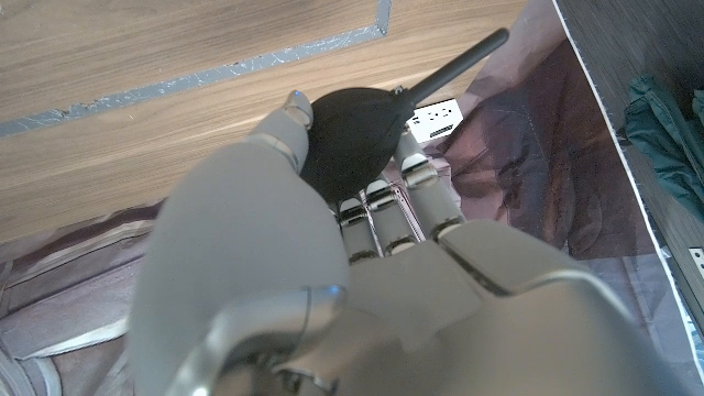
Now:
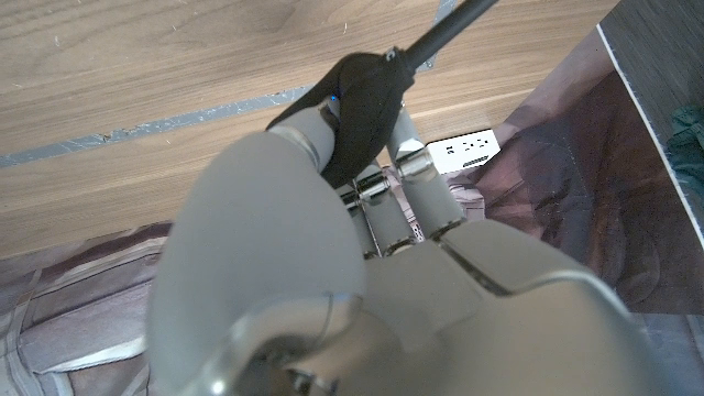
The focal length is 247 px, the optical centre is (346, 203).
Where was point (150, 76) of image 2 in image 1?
[102, 45]
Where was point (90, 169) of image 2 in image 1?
[52, 149]
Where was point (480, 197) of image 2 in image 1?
[446, 165]
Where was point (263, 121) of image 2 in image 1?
[226, 94]
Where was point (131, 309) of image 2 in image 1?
[111, 292]
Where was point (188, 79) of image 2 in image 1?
[143, 49]
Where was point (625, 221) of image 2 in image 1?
[574, 179]
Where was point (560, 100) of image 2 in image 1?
[519, 70]
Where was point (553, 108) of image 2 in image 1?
[514, 77]
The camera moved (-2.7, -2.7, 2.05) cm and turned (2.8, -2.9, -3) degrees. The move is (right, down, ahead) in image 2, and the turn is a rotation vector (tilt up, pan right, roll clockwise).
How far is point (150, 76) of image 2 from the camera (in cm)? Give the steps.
Same point in image 1: (102, 45)
Lens distortion: small, but non-square pixels can throw off triangulation
Depth by eye ~ 22.4 cm
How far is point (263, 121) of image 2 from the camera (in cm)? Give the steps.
Same point in image 1: (226, 94)
Lens distortion: small, but non-square pixels can throw off triangulation
Depth by eye ~ 31.4 cm
